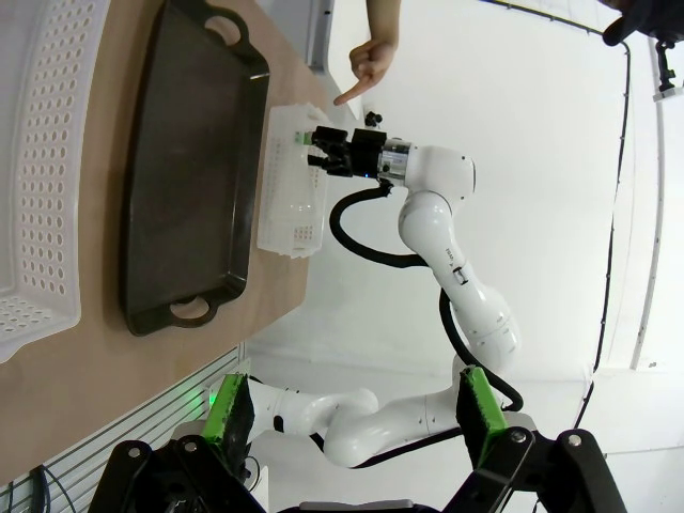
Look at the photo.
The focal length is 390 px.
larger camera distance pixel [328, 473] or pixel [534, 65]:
Pixel [328, 473].
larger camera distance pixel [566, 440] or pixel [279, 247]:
Pixel [279, 247].
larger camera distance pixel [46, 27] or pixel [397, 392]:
Pixel [397, 392].
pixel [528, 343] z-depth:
5.2 ft.
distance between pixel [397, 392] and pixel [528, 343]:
2.1 ft.
